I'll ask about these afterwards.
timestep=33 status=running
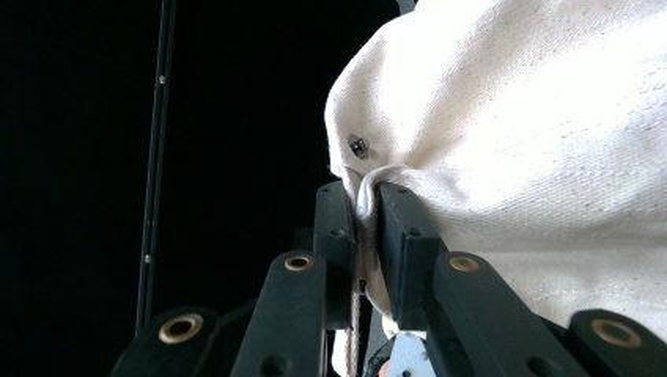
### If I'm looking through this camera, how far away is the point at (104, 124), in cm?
~95.9 centimeters

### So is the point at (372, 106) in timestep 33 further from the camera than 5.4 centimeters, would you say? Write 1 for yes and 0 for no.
1

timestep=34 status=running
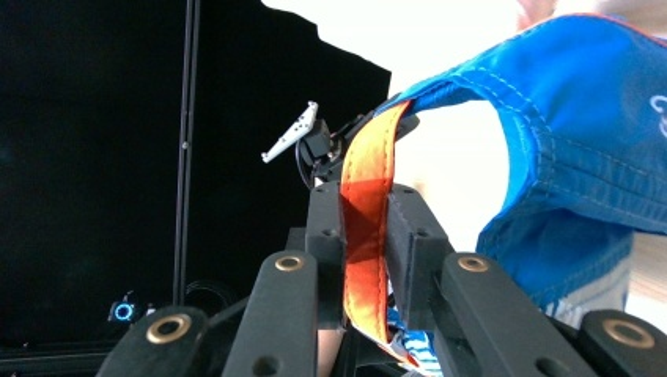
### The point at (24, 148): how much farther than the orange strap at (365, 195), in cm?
~93.4 centimeters

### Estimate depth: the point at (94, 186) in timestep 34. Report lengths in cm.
~111.8 centimeters

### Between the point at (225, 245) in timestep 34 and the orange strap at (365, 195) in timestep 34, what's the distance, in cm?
~125.1 centimeters

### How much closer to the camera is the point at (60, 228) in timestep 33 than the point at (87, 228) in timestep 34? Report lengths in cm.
20.7 centimeters

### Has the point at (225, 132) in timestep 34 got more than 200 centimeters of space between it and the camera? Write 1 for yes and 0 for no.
0

